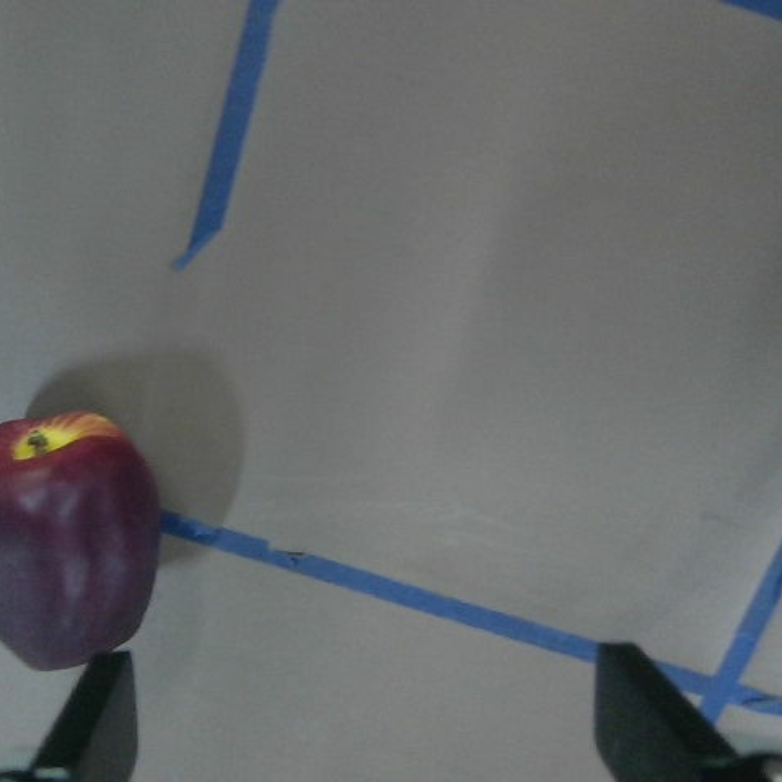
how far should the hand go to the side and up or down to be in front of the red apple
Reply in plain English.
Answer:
0.093 metres left and 0.013 metres up, roughly.
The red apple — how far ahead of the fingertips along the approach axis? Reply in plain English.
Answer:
The red apple: 0.078 metres.
